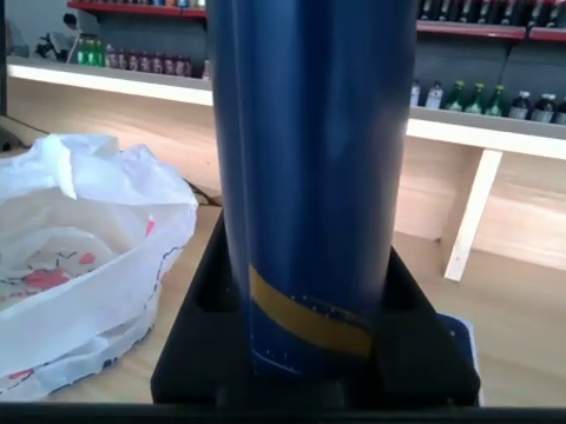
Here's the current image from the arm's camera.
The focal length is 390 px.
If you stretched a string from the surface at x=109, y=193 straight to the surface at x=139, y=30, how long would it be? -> From the surface at x=109, y=193 to the surface at x=139, y=30 it is 2.27 m.
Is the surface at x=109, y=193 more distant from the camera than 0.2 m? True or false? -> true
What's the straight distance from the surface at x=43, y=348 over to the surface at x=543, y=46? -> From the surface at x=43, y=348 to the surface at x=543, y=46 it is 2.14 m.
